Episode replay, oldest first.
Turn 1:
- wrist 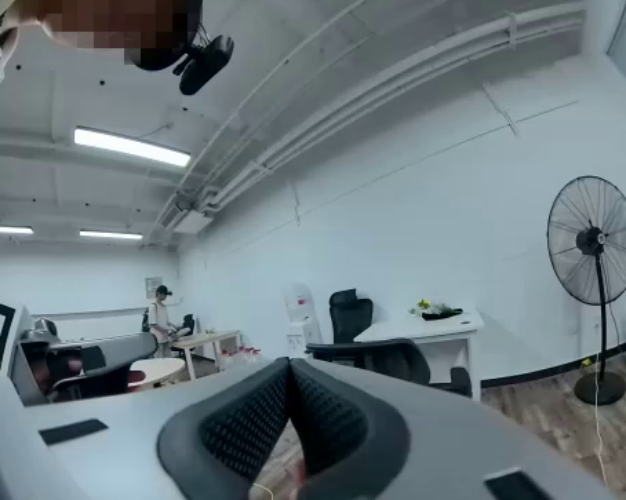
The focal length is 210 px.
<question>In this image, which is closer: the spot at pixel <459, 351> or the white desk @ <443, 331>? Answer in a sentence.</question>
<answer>In the comparison between the spot at pixel <459, 351> and the white desk @ <443, 331>, the closer to the camera is the white desk @ <443, 331>.</answer>
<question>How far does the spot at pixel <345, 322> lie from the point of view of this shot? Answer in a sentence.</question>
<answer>The camera depth at the spot at pixel <345, 322> is 2.27 meters.</answer>
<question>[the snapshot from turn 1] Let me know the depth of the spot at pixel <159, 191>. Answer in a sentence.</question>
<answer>Relative to the camera, the spot at pixel <159, 191> sits at a depth of 3.49 meters.</answer>
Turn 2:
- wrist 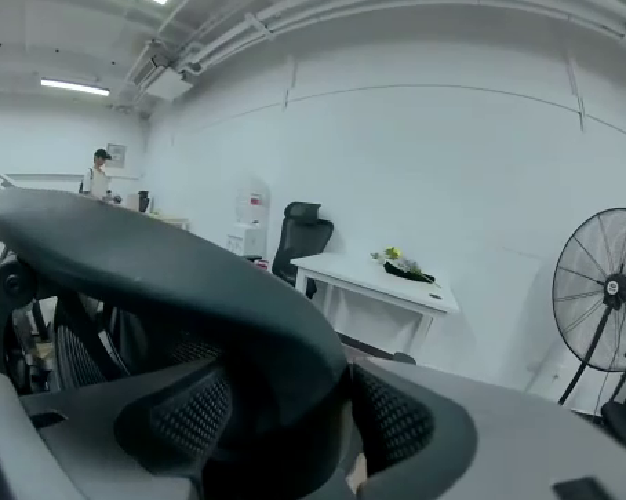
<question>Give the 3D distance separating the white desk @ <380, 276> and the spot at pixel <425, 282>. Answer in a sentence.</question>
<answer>Measured in 3D, the distance from the white desk @ <380, 276> to the spot at pixel <425, 282> is 0.32 meters.</answer>
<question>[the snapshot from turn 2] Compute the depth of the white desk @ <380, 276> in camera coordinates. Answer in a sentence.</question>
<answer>The distance from the camera to the white desk @ <380, 276> is 1.30 meters.</answer>
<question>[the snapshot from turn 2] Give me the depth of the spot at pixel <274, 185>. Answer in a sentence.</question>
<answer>Looking through the camera, the spot at pixel <274, 185> is about 2.13 meters away.</answer>
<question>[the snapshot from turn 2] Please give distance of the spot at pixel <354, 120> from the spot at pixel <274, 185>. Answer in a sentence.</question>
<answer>The estimated distance from the spot at pixel <274, 185> to the spot at pixel <354, 120> is 1.00 meters.</answer>
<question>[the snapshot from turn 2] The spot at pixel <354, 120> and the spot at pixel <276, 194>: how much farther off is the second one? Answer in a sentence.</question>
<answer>The additional distance from the camera to the spot at pixel <276, 194>, beyond the spot at pixel <354, 120>, is 0.45 meters.</answer>
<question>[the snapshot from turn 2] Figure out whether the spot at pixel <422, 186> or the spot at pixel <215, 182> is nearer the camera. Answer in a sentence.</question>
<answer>When the spot at pixel <215, 182> and the spot at pixel <422, 186> are compared by distance to the camera, the closer is the spot at pixel <422, 186>.</answer>
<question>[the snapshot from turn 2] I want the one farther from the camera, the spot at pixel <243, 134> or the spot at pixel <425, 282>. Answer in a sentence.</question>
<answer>Of the spot at pixel <243, 134> and the spot at pixel <425, 282>, the one sitting further away is the spot at pixel <243, 134>.</answer>
